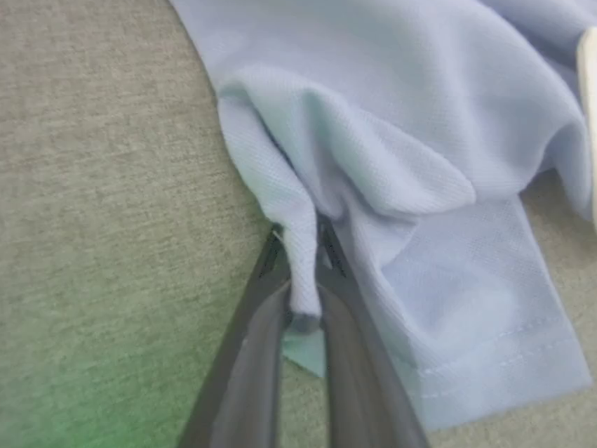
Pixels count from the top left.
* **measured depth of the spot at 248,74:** 4 inches
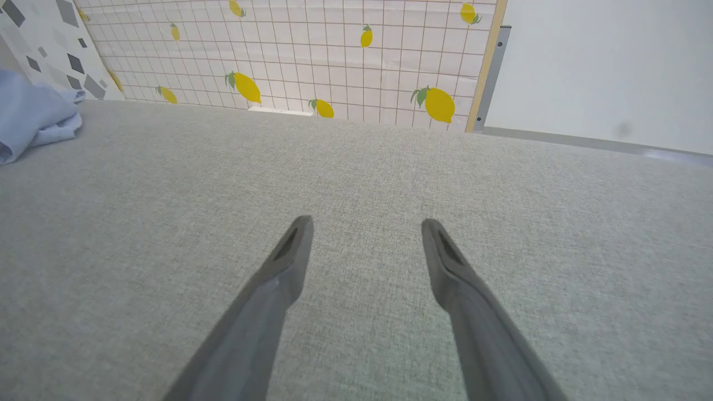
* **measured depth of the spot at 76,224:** 6 inches
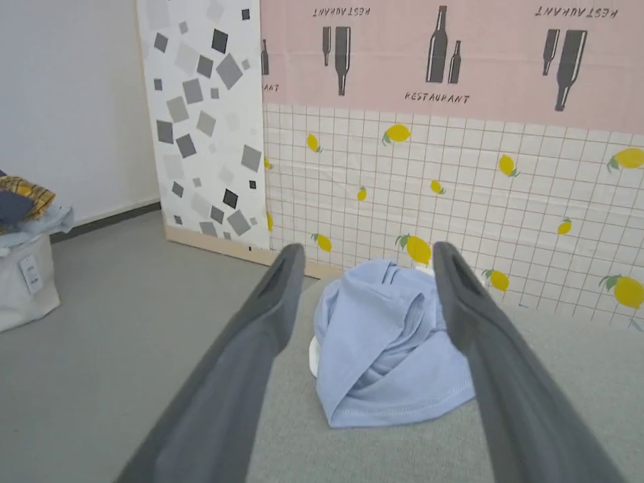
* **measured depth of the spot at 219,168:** 51 inches
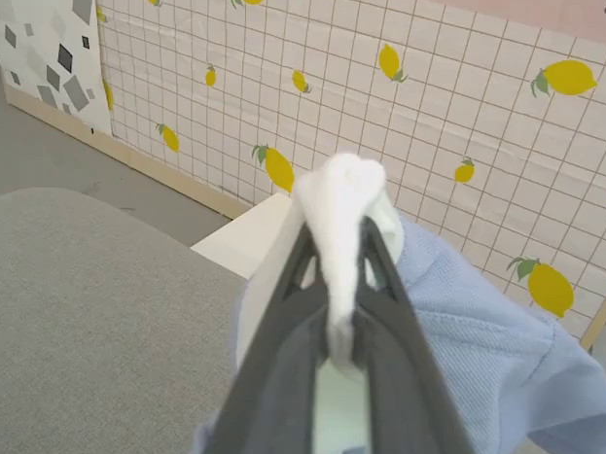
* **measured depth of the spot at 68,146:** 57 inches
